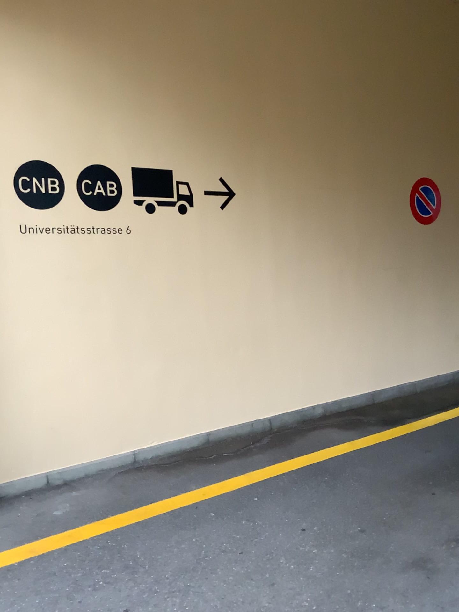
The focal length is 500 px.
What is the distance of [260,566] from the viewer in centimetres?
243

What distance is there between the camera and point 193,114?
402 centimetres

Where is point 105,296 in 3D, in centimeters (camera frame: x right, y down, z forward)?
(-91, -2, 370)

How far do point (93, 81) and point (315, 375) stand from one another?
312cm

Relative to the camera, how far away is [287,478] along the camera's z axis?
3404 mm

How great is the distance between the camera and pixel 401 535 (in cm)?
263

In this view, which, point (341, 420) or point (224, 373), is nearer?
point (224, 373)

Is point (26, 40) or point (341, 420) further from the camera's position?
point (341, 420)

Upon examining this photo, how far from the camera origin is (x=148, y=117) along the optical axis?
3.82m

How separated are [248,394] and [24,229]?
226cm

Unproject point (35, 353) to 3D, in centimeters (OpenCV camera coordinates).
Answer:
(-132, 37, 345)

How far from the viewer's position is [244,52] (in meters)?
4.23

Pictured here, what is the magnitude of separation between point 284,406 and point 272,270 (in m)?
1.25

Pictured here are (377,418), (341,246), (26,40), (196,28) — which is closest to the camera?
(26,40)

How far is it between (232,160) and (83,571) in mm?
3144

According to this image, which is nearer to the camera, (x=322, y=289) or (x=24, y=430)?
(x=24, y=430)

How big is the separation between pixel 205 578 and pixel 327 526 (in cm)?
77

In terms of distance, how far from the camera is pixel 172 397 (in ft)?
13.2

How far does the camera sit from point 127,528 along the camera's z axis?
283 cm

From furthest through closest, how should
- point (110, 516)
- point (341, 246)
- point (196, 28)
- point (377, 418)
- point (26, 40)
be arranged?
point (341, 246) → point (377, 418) → point (196, 28) → point (26, 40) → point (110, 516)

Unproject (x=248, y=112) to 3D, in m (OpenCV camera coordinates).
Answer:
(0.17, -1.59, 4.28)

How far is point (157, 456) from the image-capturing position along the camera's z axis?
386cm

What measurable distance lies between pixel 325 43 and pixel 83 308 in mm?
3300
